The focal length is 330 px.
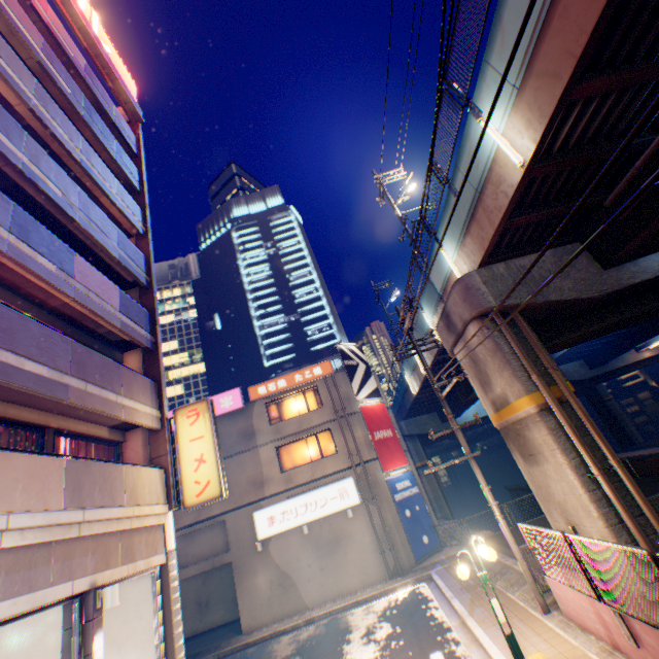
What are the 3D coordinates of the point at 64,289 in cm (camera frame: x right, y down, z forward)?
(-737, -110, 916)

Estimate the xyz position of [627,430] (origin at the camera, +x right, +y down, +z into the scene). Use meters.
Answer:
(41.19, 14.02, 45.53)

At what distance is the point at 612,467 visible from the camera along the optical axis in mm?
8414

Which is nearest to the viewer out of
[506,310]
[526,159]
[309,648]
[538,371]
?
[526,159]

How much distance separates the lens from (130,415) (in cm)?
1016

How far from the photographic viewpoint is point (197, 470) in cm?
1089

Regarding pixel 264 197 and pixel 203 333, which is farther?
pixel 264 197

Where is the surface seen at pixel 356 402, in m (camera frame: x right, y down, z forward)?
(1.82, 4.84, 21.98)

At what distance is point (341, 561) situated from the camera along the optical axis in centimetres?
1786

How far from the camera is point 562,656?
272 inches

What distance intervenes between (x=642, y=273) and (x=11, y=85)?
2004cm

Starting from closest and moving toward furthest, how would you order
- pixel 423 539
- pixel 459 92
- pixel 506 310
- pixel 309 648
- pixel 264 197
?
pixel 459 92
pixel 506 310
pixel 309 648
pixel 423 539
pixel 264 197

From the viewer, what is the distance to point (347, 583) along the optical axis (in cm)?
1742

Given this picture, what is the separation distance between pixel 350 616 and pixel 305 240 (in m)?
58.6

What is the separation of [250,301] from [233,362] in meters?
11.9

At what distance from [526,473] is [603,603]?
508 cm

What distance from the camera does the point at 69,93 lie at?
13.2 m

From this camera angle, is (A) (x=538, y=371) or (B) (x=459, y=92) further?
(A) (x=538, y=371)

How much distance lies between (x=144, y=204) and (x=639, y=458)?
29651 mm

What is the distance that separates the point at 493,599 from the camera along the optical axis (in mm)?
7695

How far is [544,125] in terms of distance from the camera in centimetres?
677

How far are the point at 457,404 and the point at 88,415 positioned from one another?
82.4ft

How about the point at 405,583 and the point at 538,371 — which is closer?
the point at 538,371
